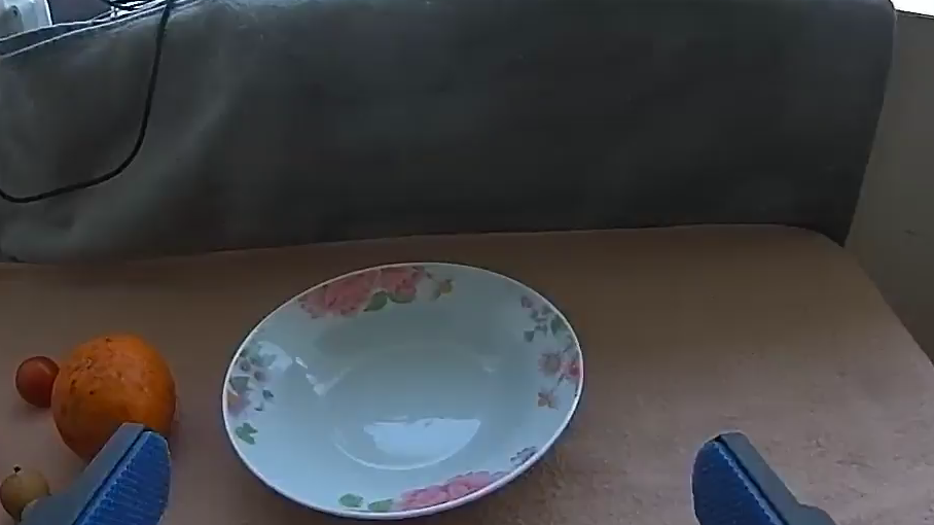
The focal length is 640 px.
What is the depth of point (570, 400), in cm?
27.9
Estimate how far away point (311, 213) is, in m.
0.429
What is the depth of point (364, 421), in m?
0.317
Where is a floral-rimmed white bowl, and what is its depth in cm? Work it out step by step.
Pixel: (397, 391)
Opposite edges: (225, 424), (580, 356)
Span in pixels = √((580 - 225)² + (424 - 356)²) = 361 px
Actual span ≈ 17.7 cm
Distance = focal length · actual span / span in pixels = 640 · 17.7 / 361 = 31.4 cm
